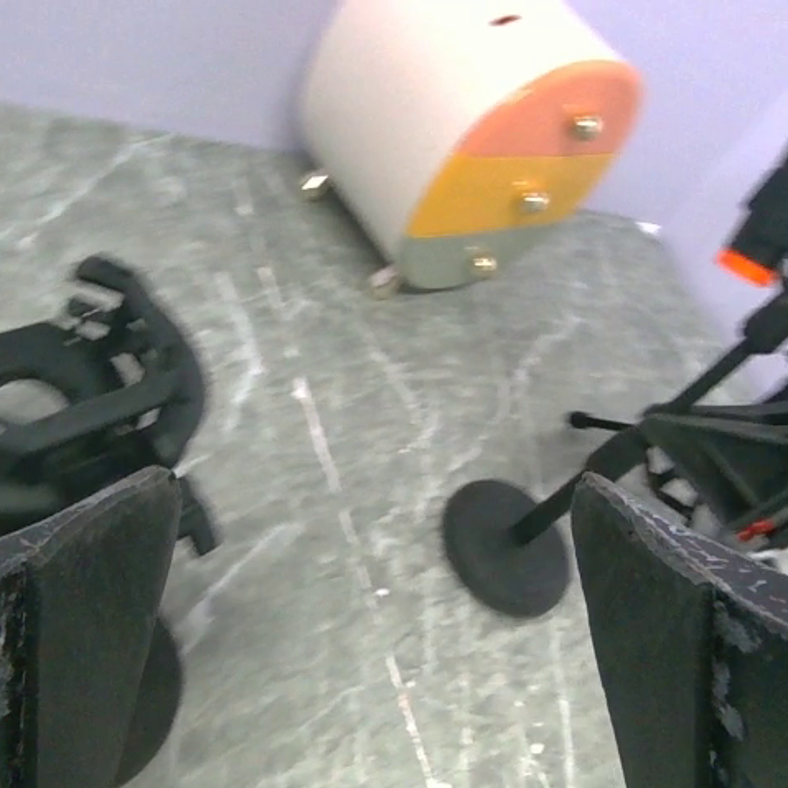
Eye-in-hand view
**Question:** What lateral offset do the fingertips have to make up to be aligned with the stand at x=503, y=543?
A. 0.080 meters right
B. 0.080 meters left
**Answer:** A

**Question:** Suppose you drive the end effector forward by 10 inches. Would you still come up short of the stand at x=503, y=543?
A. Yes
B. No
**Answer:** B

